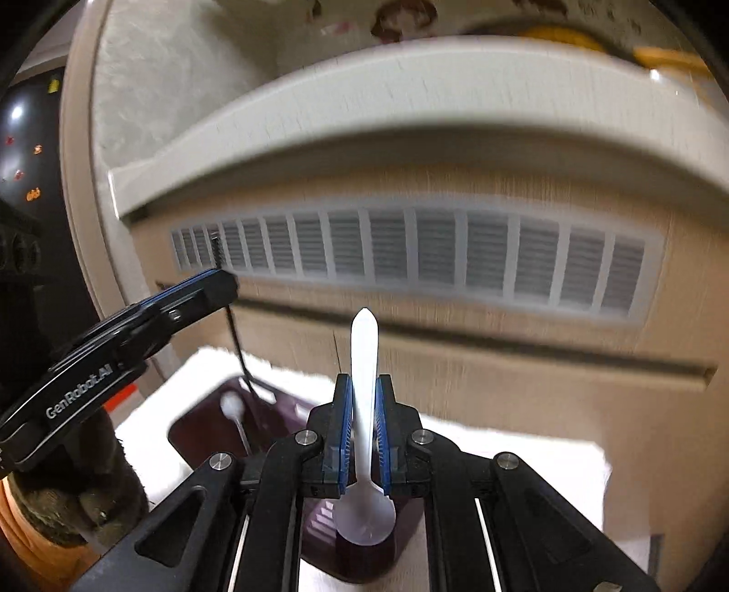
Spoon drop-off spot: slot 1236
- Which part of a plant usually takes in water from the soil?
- The roots
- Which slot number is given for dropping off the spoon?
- The spoon should go in slot 1236.
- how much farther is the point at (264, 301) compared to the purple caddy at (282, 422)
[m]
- 0.13m
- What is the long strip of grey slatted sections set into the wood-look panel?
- It looks like a vent grille.
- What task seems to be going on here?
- A spoon is being moved into or out of a dark purple container.
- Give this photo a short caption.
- Gripper holding a white spoon
